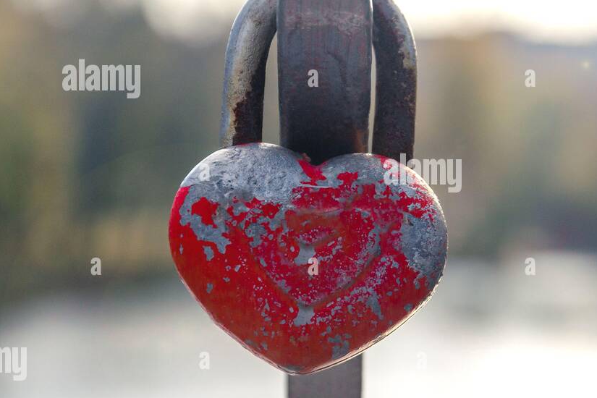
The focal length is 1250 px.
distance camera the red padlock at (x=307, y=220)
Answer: 22.8cm
